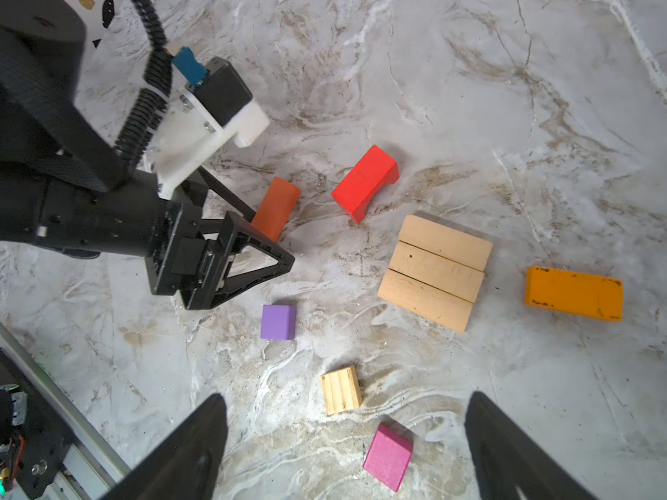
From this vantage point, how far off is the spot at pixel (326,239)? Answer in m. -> Looks like 0.287 metres.
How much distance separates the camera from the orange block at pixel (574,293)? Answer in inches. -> Estimated at 7.8 inches.
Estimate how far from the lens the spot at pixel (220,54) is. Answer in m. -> The spot at pixel (220,54) sits about 0.396 metres away.
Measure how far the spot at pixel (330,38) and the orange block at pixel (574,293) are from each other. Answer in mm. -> Just about 355 millimetres.
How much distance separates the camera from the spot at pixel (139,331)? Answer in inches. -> Roughly 13.3 inches from the viewpoint.
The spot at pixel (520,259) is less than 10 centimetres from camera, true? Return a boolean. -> false
